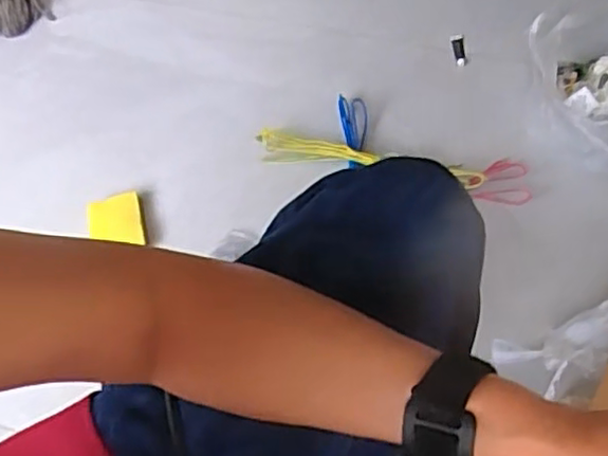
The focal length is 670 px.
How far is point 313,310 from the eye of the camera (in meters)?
0.37

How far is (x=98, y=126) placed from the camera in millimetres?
1197

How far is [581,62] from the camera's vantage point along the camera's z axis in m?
0.95

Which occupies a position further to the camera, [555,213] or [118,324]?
[555,213]

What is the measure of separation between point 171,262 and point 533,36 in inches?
24.39

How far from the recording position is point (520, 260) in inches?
36.78

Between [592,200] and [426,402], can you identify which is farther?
[592,200]

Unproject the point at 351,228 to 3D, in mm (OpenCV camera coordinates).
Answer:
(31, 0, 420)

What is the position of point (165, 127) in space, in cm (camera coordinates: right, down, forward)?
(-22.4, -16.9, 116.0)

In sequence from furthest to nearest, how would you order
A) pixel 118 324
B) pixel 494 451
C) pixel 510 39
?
pixel 510 39 > pixel 118 324 > pixel 494 451

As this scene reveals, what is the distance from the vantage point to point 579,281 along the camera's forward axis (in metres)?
0.90

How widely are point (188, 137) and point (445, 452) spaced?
0.90m

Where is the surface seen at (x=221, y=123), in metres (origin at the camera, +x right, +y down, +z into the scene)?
(-0.130, -0.173, 1.128)

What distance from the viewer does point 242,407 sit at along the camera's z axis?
373mm

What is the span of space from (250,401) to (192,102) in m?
0.87

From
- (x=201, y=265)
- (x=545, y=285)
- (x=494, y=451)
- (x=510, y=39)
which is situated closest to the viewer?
(x=494, y=451)

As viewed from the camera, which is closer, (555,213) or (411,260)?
(411,260)

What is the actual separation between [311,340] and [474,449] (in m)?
0.10

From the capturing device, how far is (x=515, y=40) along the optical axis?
3.446 feet

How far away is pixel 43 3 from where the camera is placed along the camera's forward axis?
51.95 inches

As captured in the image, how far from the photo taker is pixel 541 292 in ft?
3.00

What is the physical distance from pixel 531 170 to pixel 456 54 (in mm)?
250

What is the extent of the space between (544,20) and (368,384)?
65.2cm
